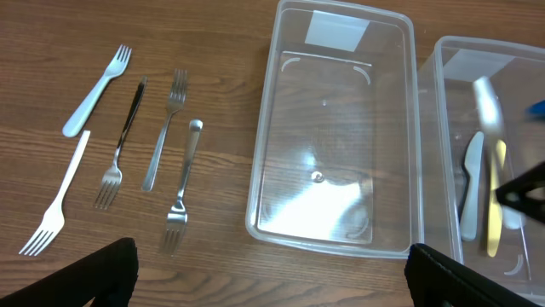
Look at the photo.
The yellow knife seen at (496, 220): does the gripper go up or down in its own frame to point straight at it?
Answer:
Down.
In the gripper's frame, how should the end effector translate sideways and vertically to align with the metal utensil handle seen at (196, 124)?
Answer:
113 millimeters to the left, 67 millimeters down.
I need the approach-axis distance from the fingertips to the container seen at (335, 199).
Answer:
Approximately 249 millimeters.
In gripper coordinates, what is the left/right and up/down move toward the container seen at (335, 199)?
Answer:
87 millimeters to the right, 155 millimeters down.
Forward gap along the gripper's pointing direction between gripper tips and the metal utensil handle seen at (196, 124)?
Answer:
Approximately 311 millimeters.
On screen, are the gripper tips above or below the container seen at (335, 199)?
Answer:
Below.
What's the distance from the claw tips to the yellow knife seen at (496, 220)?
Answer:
Approximately 434 millimeters.
